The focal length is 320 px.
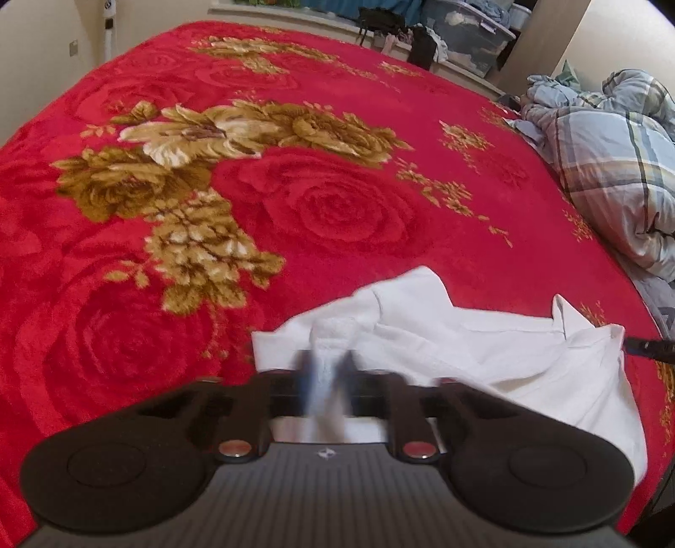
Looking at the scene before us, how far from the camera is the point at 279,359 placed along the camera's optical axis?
18.5cm

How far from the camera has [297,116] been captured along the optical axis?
46.2 cm

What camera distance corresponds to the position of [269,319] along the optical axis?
0.746 feet

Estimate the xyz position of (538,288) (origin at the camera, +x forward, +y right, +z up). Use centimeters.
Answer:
(37.3, 29.5, -1.1)

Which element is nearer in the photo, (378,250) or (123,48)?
(378,250)

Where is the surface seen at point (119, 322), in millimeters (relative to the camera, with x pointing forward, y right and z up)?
(185, -150, -30)

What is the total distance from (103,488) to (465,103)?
1.388m

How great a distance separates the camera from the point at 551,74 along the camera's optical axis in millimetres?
1375

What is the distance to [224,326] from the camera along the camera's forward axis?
21.3cm

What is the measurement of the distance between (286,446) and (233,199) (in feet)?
0.908

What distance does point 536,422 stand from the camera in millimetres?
61

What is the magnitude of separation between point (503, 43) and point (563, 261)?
2.039 meters

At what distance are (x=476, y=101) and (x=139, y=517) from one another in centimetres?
159.4

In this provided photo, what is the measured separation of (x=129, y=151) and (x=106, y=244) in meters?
0.161

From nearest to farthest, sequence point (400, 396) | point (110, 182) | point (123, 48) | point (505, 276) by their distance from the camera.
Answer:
point (400, 396)
point (110, 182)
point (505, 276)
point (123, 48)

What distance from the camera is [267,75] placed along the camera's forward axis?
1.870 feet

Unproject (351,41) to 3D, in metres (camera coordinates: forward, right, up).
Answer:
(1.501, 0.129, 1.454)

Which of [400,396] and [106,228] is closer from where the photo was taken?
[400,396]

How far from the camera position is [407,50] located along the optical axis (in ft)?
5.073

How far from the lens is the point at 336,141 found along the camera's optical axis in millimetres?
439

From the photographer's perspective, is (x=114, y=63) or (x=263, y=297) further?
(x=114, y=63)

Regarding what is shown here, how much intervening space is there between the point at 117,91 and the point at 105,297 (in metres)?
0.460

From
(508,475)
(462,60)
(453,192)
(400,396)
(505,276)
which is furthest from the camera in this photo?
(462,60)
